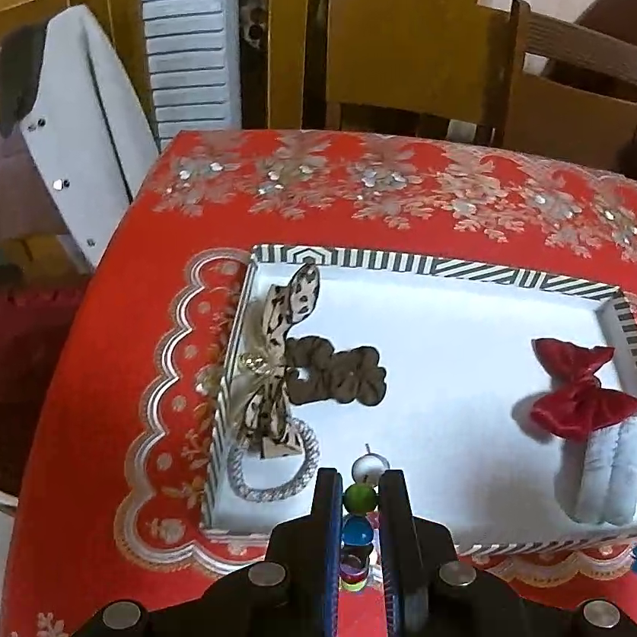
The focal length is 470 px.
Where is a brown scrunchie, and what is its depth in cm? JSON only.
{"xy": [351, 375], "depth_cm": 32.4}
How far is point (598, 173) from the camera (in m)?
0.581
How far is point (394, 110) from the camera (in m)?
0.926
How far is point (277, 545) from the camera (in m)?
0.092
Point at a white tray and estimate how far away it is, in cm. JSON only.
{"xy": [453, 331], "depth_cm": 37.2}
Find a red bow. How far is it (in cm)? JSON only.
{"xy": [580, 406], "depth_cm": 31.5}
